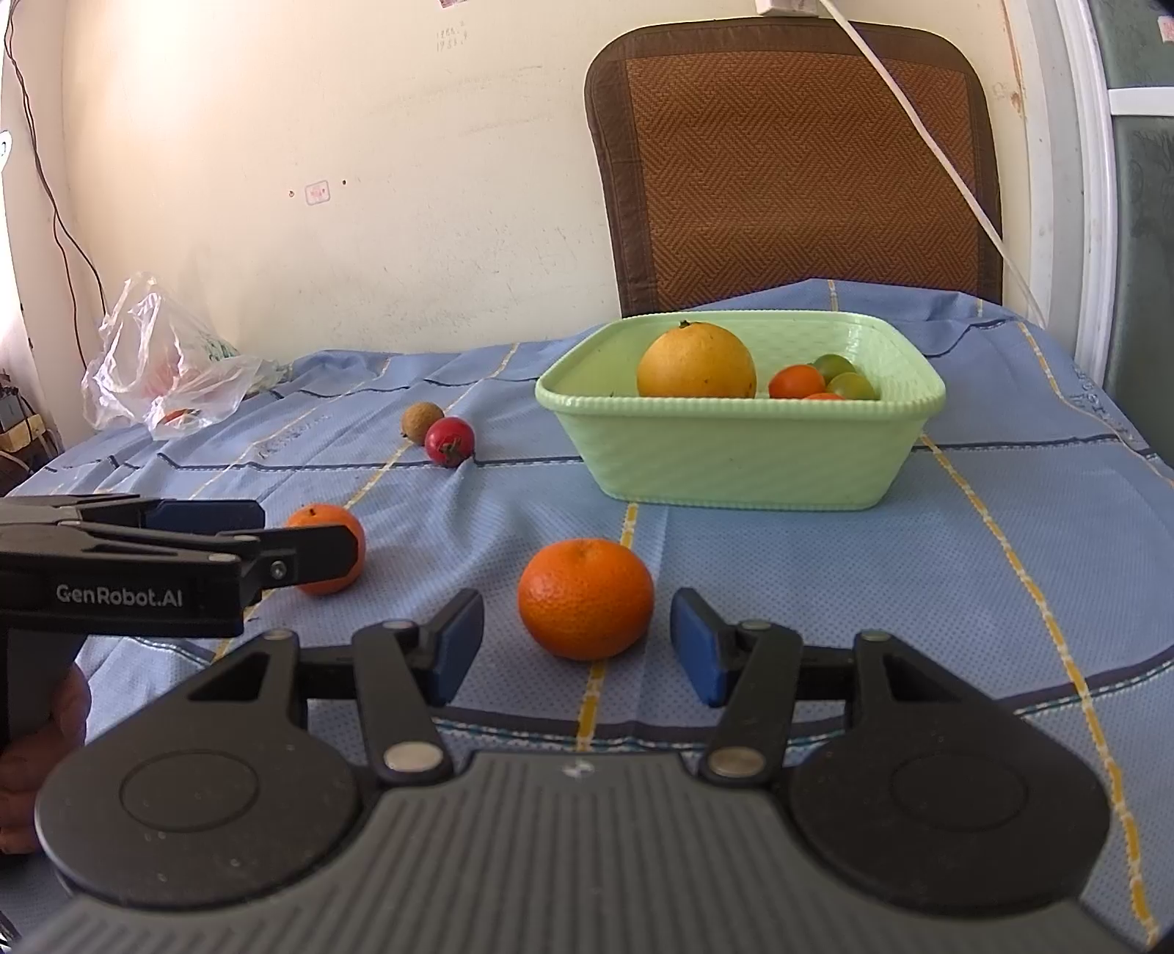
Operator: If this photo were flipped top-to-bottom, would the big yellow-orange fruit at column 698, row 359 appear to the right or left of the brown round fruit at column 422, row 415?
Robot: right
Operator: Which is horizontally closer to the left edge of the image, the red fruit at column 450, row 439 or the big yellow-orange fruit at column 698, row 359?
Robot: the red fruit
